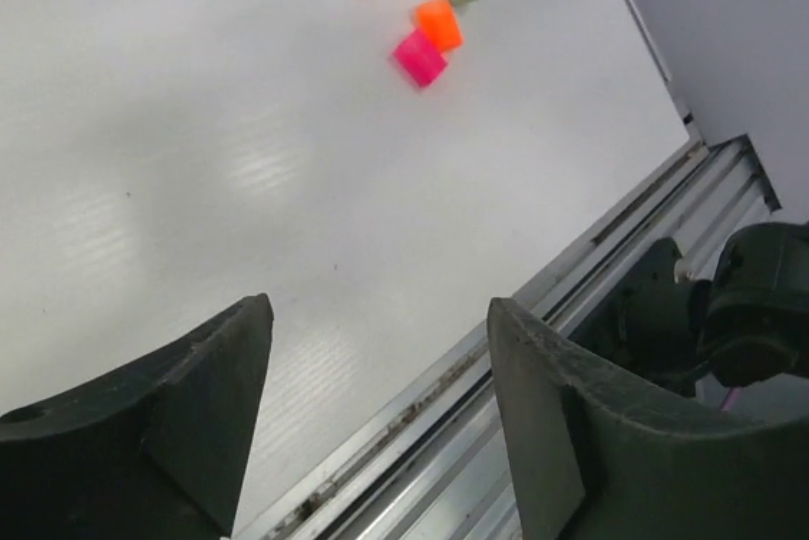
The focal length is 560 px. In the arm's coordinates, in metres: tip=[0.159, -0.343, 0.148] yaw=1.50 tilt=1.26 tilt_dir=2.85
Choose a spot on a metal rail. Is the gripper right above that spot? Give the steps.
Metal rail: pixel (465, 450)
Spot straight below the gripper: (223, 356)
Offset right in the image: about 0.147 m
Offset up in the image: about -0.045 m
Image right, in the arm's axes = (cos(yaw), sin(yaw)) = (cos(1.50), sin(1.50)) = (0.071, 0.997)
Image up, in the arm's axes = (-sin(yaw), cos(yaw)) = (-0.997, 0.071)
Move = offset right * image right + offset up * image up = 0.147 * (0.071, 0.997) + (-0.045) * (-0.997, 0.071) = (0.055, 0.143) m
New position = tip + move = (0.159, -0.343) + (0.055, 0.143) = (0.214, -0.200) m
Length of the move = sqrt(0.055^2 + 0.143^2) = 0.153 m
Lined up (within 0.02 m)? 0.153 >= 0.02, so no
